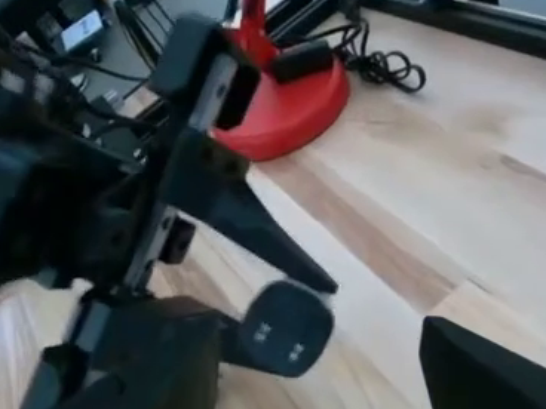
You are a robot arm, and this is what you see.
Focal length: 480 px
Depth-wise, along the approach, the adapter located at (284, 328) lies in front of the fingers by 0.05 m.
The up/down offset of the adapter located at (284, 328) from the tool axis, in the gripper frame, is 0.03 m down.
